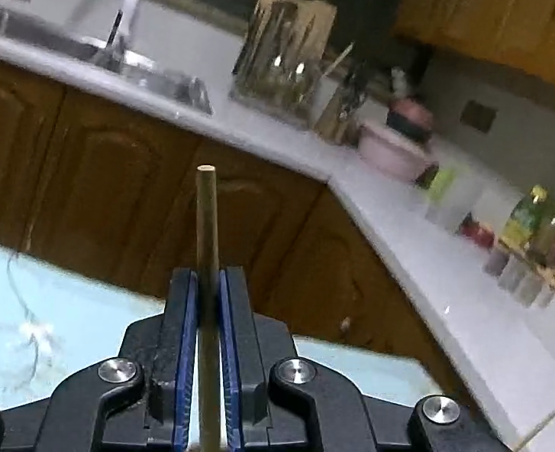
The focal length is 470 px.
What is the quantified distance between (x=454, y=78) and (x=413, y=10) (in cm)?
33.5

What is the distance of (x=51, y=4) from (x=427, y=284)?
1446 mm

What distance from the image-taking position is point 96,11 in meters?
1.40

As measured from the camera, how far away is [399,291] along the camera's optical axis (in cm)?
84.9

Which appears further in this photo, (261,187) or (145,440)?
(261,187)

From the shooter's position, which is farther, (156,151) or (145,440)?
(156,151)

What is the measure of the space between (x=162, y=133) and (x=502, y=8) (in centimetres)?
100.9

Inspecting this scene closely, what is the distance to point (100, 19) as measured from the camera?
1418 mm

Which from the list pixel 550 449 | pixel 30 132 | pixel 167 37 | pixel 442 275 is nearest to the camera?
pixel 550 449

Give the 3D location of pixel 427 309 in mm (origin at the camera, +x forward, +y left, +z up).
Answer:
(756, -253, -142)

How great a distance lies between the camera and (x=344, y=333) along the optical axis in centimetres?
96.4

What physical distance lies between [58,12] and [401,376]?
150.8cm

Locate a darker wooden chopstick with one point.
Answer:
[205, 225]

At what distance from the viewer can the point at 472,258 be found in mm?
1141

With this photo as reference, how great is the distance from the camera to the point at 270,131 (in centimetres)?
137.7

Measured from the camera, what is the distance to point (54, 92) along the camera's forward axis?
1007mm

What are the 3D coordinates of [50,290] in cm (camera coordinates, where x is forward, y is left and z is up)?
(43.8, 22.7, -7.1)

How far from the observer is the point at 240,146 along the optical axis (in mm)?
1170
